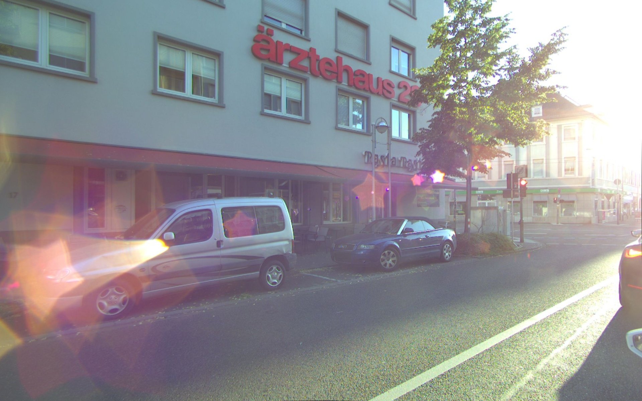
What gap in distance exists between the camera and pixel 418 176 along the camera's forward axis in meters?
15.6

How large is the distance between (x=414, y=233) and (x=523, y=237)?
1178cm

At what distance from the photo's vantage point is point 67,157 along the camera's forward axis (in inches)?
254

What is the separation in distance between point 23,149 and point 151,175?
126 inches

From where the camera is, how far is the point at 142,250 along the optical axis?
490 centimetres

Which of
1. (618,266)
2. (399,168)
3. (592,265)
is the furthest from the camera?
(399,168)

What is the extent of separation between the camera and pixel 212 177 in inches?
602

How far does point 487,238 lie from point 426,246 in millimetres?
4055

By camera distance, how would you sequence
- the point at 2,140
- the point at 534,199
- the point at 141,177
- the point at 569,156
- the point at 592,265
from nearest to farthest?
the point at 2,140 → the point at 592,265 → the point at 141,177 → the point at 569,156 → the point at 534,199

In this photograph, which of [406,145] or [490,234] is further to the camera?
[406,145]

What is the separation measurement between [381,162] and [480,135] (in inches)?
164

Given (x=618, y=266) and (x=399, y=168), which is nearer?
(x=618, y=266)

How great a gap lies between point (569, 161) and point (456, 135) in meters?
32.0

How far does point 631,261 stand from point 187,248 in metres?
6.44

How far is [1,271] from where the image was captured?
7333 millimetres

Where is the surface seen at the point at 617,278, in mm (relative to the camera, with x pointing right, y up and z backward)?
(4139, -1018, -4641)

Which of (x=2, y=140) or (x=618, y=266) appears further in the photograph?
(x=2, y=140)

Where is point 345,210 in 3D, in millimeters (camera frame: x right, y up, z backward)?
(960, -307, -14233)

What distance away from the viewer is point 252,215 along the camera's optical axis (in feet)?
20.1

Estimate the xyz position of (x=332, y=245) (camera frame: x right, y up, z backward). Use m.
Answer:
(0.23, -1.06, -8.59)

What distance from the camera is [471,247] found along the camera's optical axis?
11.2 metres

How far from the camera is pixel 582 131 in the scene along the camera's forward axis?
35685mm

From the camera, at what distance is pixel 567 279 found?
22.8 feet
